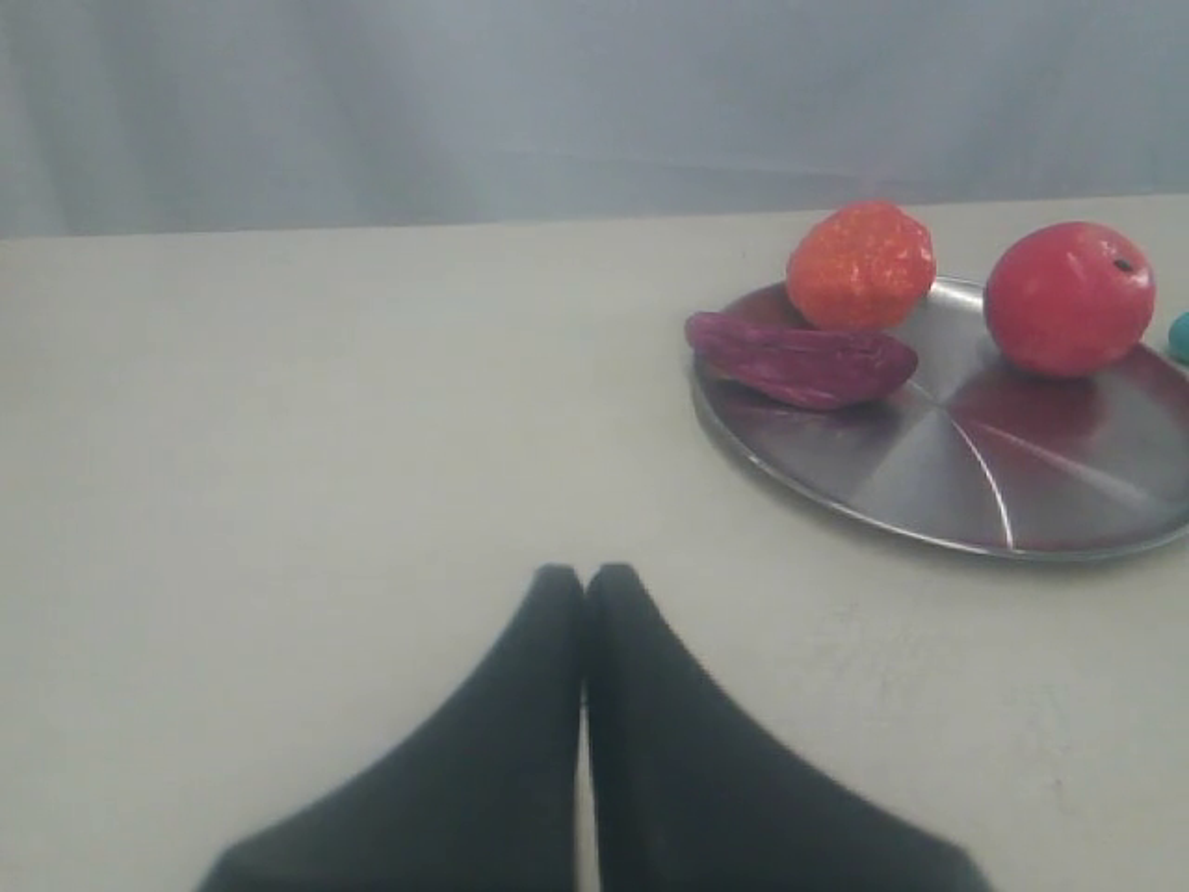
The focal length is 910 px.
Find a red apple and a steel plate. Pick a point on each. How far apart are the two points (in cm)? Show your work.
Red apple: pixel (1071, 288), depth ≈ 44.8 cm
Steel plate: pixel (989, 459), depth ≈ 43.0 cm
Offset in the image plane ≈ 9.5 cm
Depth offset = 44.8 - 43.0 = 1.8 cm
Distance = sqrt(offset in the image plane^2 + depth offset^2) = sqrt(9.5^2 + 1.8^2) = 9.7 cm
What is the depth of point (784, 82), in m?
0.797
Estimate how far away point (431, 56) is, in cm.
75.8
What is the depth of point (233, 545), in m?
0.386
